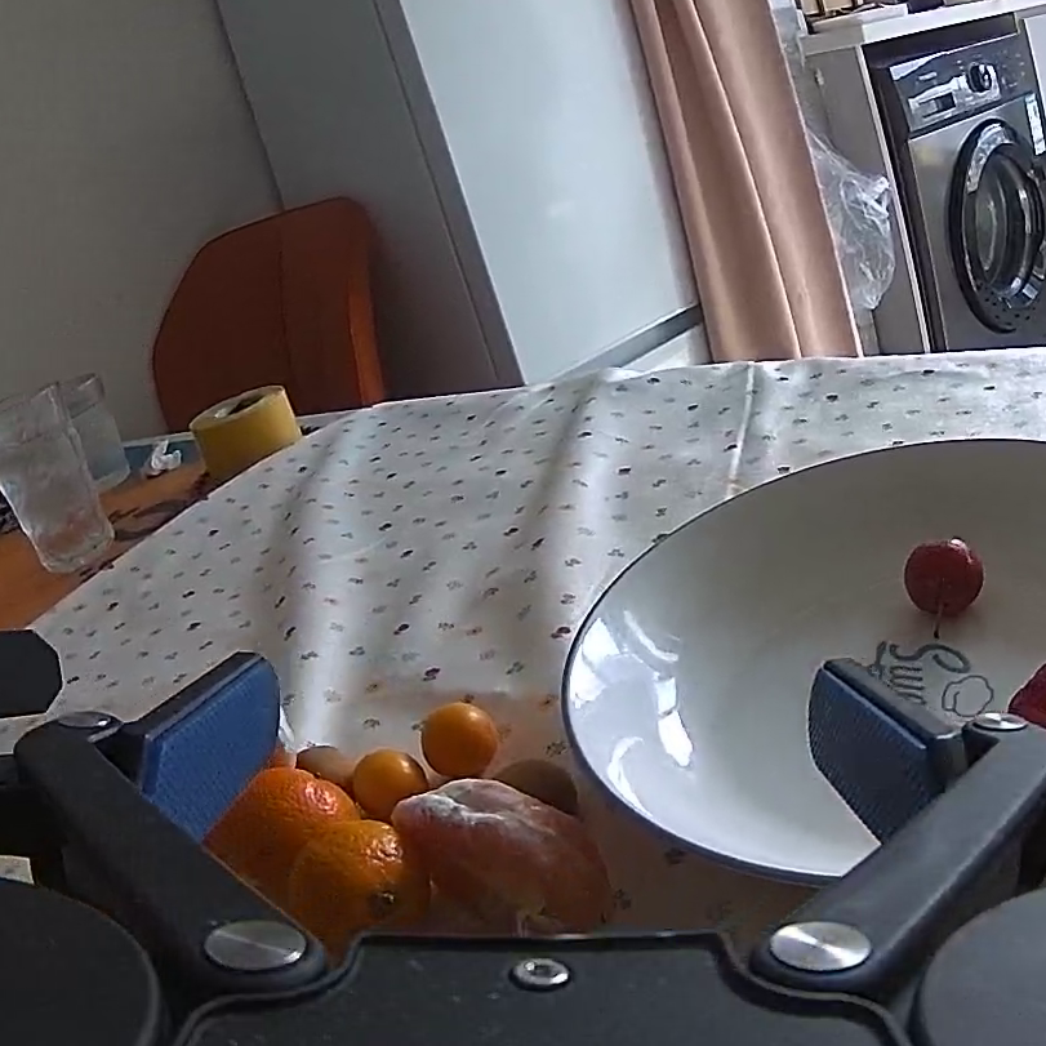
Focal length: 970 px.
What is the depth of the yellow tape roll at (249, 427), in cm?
74.2
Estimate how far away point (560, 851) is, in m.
0.223
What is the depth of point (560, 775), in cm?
26.8
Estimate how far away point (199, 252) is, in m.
1.473
